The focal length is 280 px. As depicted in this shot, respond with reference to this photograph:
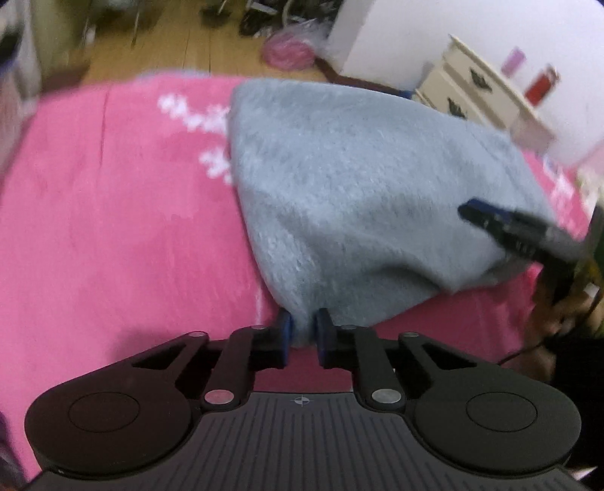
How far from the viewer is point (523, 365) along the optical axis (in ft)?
0.743

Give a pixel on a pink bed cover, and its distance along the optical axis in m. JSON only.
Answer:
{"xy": [113, 208], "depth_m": 0.160}

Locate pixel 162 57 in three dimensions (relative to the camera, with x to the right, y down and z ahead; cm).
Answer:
(-68.7, -93.1, 102.5)

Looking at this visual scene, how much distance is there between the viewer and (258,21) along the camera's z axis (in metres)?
1.237

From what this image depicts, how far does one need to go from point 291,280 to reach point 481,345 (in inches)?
7.80

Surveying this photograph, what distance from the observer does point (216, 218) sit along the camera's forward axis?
180 mm

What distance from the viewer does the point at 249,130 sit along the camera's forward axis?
0.619 ft

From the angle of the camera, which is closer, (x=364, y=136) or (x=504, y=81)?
(x=364, y=136)

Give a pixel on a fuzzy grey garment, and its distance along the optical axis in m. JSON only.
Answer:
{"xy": [359, 181], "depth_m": 0.206}

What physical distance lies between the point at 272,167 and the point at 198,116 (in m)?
0.098

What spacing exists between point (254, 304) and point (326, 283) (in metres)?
0.044

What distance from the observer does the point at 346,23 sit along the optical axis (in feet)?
3.365

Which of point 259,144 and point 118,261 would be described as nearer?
point 118,261

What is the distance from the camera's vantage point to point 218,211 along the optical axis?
0.598 feet

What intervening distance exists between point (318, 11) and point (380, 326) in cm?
166.4

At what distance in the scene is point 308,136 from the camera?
0.208 m

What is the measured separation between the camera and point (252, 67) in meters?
1.140

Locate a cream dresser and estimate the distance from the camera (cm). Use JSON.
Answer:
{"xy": [483, 91], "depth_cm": 82.4}

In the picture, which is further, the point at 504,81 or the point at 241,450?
the point at 504,81

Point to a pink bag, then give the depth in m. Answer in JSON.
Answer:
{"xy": [287, 53], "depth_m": 1.123}

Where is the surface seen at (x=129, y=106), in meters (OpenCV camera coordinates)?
(-0.159, -0.130, 0.200)
